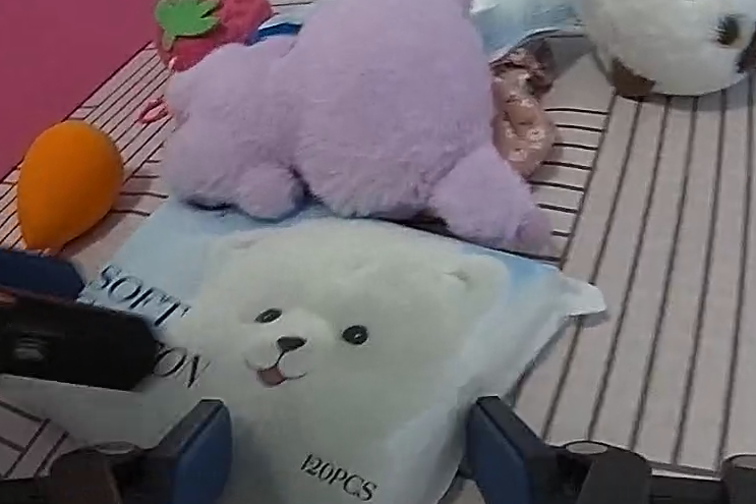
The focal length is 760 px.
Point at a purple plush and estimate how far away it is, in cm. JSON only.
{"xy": [373, 108], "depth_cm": 19.8}
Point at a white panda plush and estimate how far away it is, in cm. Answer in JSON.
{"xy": [673, 2], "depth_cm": 20.2}
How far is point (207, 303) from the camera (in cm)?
18.7
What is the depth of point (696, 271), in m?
0.18
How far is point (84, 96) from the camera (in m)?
0.37
